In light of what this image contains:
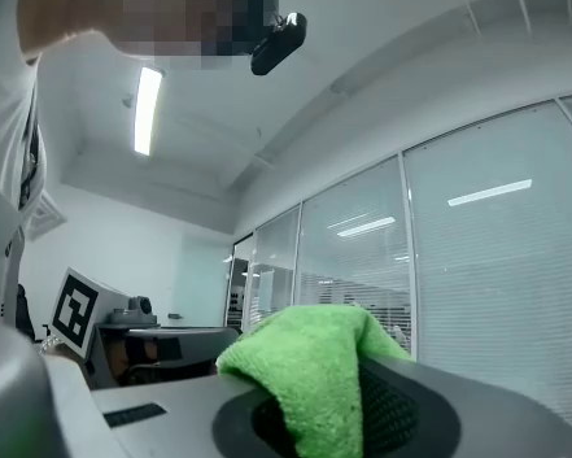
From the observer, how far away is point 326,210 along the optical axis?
166.6 cm

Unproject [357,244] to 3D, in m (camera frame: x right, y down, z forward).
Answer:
(0.483, 0.102, 1.275)

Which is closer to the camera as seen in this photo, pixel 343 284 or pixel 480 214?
pixel 480 214

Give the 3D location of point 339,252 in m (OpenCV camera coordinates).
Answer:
(0.386, 0.169, 1.394)

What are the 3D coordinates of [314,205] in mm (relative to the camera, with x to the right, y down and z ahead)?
(261, -222, 1840)

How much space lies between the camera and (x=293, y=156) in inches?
101.77

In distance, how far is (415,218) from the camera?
956mm

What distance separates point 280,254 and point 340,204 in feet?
2.87

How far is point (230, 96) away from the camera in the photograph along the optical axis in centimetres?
218.9

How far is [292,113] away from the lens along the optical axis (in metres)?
2.25

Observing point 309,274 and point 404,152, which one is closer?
point 404,152

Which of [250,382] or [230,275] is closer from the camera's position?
[250,382]

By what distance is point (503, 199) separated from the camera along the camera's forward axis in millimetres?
563

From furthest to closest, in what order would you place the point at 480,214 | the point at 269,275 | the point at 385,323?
1. the point at 269,275
2. the point at 385,323
3. the point at 480,214

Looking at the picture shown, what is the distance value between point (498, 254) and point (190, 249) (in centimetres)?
374.0

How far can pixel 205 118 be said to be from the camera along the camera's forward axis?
2.52 metres

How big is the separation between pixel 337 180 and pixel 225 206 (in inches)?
107.36

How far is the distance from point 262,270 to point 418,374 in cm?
234.9

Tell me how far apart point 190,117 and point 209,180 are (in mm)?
1411

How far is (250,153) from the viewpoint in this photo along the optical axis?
2.94m

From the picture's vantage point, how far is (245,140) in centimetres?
278.3

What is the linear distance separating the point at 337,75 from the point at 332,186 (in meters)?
1.17

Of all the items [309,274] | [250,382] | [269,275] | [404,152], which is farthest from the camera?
[269,275]
